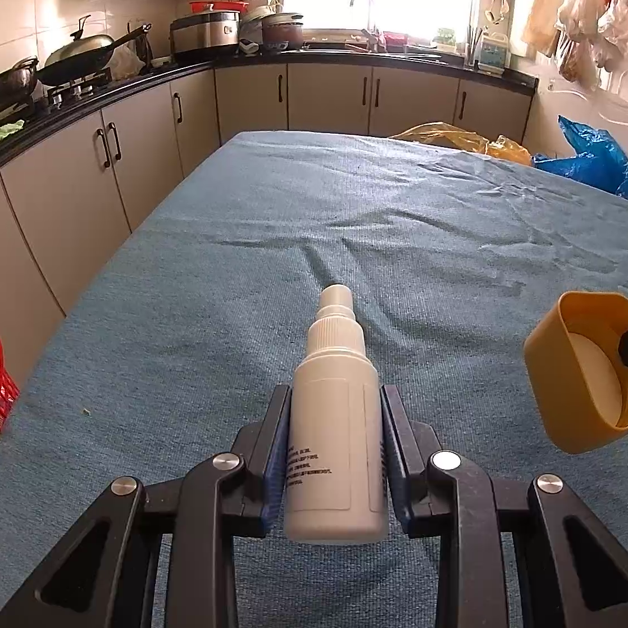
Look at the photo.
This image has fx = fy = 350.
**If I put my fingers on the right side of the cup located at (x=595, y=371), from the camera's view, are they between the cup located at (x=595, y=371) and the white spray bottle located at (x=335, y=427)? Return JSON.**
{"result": "no"}

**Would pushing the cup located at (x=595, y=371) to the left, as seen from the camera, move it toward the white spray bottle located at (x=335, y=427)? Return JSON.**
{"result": "yes"}

